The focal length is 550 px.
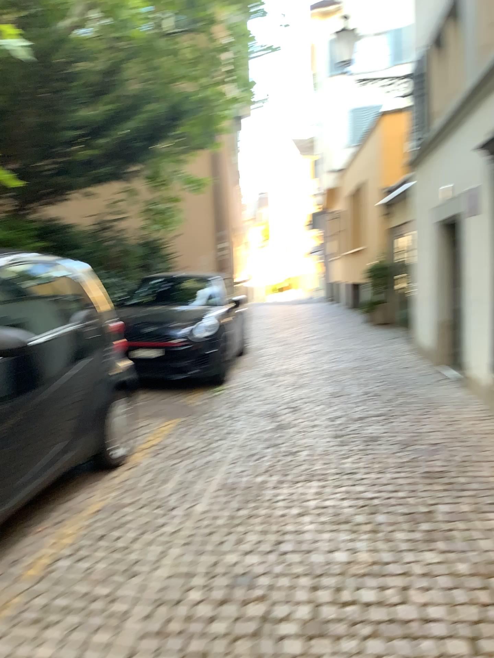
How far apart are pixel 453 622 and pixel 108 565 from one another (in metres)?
1.54

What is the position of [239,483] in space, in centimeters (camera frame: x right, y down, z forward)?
(-4, 105, 356)

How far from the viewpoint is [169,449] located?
432cm

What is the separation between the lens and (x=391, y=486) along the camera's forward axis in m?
3.34

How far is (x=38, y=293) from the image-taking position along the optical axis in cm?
362

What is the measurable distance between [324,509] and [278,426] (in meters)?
1.75

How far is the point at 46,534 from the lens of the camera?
293 centimetres

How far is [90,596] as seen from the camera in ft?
7.75

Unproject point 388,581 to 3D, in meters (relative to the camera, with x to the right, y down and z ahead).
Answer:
(0.60, 1.10, 2.32)

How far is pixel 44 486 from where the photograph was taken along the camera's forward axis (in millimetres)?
3336

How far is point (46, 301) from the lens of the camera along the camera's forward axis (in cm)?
363

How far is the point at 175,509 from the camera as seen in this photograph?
3.23 meters

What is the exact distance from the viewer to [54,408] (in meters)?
3.12

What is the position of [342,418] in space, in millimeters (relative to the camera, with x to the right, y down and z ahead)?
(864, 873, 4918)

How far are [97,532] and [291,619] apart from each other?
50.6 inches

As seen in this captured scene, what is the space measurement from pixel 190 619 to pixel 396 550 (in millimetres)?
1010

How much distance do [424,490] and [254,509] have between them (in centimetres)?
101
